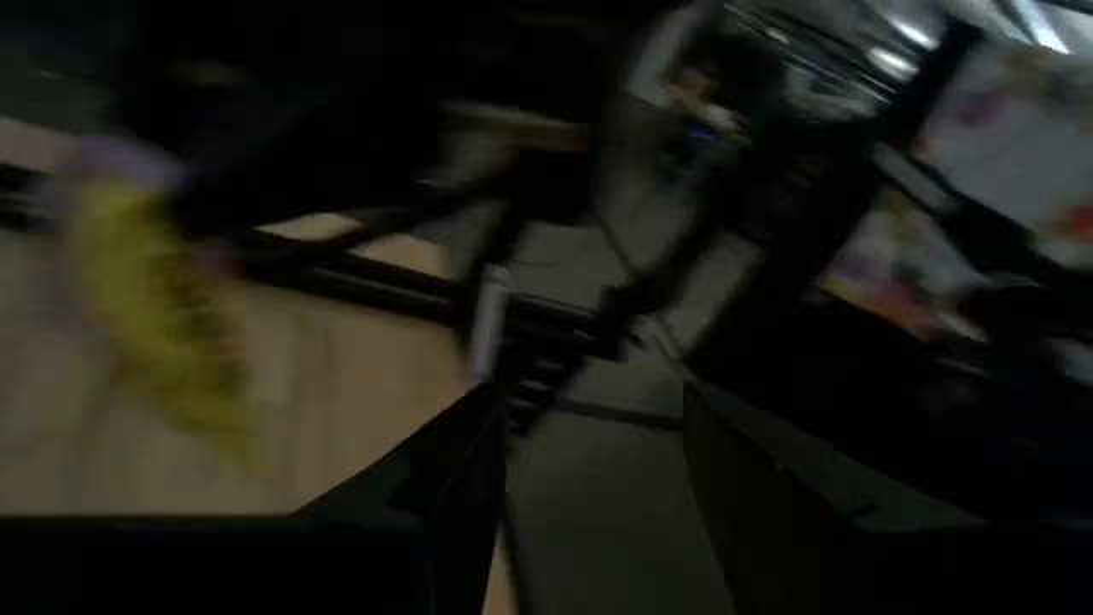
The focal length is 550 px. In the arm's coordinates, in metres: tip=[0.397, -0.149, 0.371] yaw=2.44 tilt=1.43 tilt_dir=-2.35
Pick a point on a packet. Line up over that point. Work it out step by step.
Packet: at (163, 316)
Where the gripper would land: below the image
Gap right in the image ≈ -0.097 m
Gap up in the image ≈ 0.039 m
Image right, in the arm's axes = (cos(yaw), sin(yaw)) = (cos(2.44), sin(2.44)) = (-0.764, 0.645)
Image up, in the arm's axes = (-sin(yaw), cos(yaw)) = (-0.645, -0.764)
Move = gap right × image right + gap up × image up = -0.097 × (-0.764, 0.645) + 0.039 × (-0.645, -0.764) = (0.049, -0.092) m
Goal = tip + move = (0.397, -0.149) + (0.049, -0.092) = (0.446, -0.241) m
Distance to move = √(0.049² + (-0.092)²) = 0.104 m
Lined up already (within 0.02 m)? 0.104 ≥ 0.02, so no
